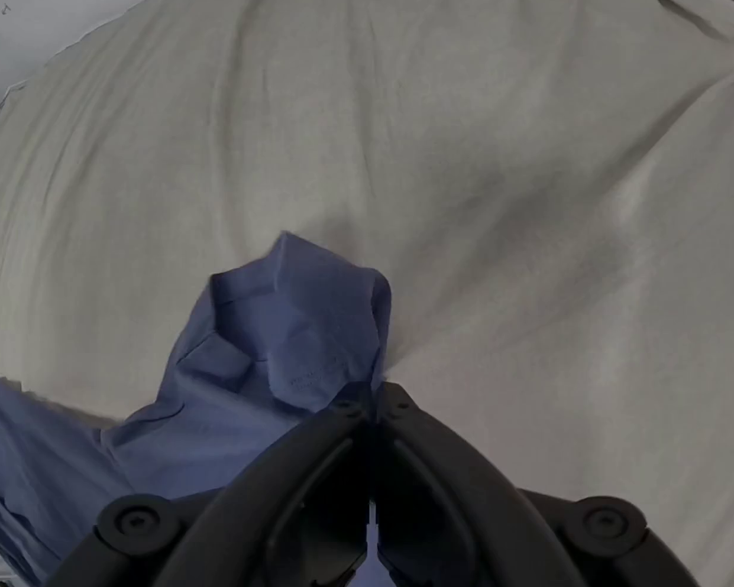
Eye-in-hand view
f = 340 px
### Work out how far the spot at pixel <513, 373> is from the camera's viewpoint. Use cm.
About 15.9 cm.

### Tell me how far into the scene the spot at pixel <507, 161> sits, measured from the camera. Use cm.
Depth: 18.2 cm.

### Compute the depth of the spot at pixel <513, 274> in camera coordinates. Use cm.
Roughly 16.8 cm.

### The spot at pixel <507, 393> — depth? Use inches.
That's 6.2 in.

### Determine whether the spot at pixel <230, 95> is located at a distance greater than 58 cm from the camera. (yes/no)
No

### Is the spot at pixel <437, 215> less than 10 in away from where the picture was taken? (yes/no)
Yes

